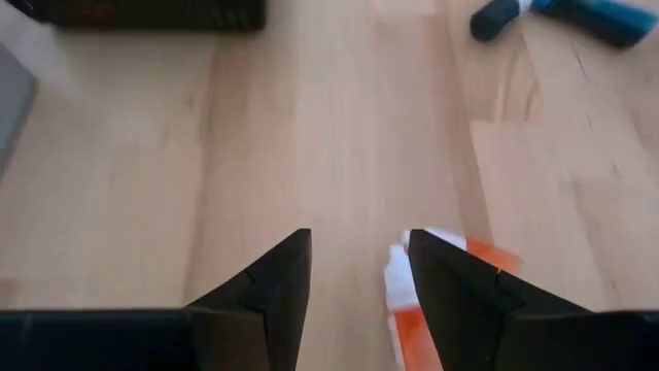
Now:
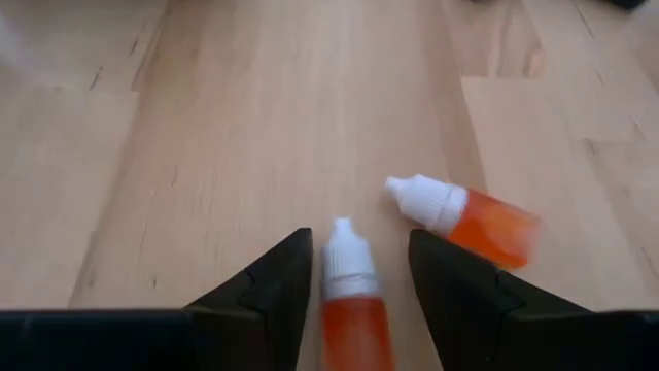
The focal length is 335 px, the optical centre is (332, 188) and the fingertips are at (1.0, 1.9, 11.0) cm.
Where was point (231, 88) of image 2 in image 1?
[278, 139]
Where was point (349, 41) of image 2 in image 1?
[373, 89]
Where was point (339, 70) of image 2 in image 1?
[366, 118]
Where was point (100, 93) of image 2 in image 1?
[173, 145]
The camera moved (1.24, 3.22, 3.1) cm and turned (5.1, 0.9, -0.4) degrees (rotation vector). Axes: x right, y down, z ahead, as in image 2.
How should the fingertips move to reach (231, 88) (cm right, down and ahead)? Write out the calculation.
Match in image 1: (278, 139)
Lens distortion: small
Corrected for the turn = (278, 139) rotated by (-5.1, -0.9, 0.4) degrees = (273, 169)
Shift in y = 169 - 88 = 81 px
Pixels from centre = 169 - 188 = -19 px
Depth = (focal length * move down - pixels from centre * move ahead) / shift = (335 * 3.22 - (-19) * 3.1) / 81 = (1078.7 - (-58.9)) / 81 = 1137.6 / 81 = 14.0 cm
Right of the camera = (x - centre x) * depth / focal length = (231 - 332) * 14.0 / 335 = -4.2 cm
Down from the camera = (y - centre y) * depth / focal length = (88 - 188) * 14.0 / 335 = -4.2 cm
Offset = (right, down, depth) - fingertips = (-4.2, -4.2, 14.0) - (1.0, 1.9, 11.0) = (-5.2, -6.1, 3.0) cm
Between the fingers? no
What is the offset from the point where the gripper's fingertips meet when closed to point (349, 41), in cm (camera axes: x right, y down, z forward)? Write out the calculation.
Match in image 1: (373, 89)
Lens distortion: small
Corrected for the turn = (373, 89) rotated by (-5.1, -0.9, 0.4) degrees = (367, 121)
Shift in y = 121 - 41 = 80 px
Pixels from centre = 121 - 188 = -67 px
Depth = (focal length * move down - pixels from centre * move ahead) / shift = (335 * 3.22 - (-67) * 3.1) / 80 = (1078.7 - (-207.7)) / 80 = 1286.4 / 80 = 16.1 cm
Right of the camera = (x - centre x) * depth / focal length = (349 - 332) * 16.1 / 335 = 0.8 cm
Down from the camera = (y - centre y) * depth / focal length = (41 - 188) * 16.1 / 335 = -7.1 cm
Offset = (right, down, depth) - fingertips = (0.8, -7.1, 16.1) - (1.0, 1.9, 11.0) = (-0.2, -9.0, 5.1) cm
Between the fingers? no
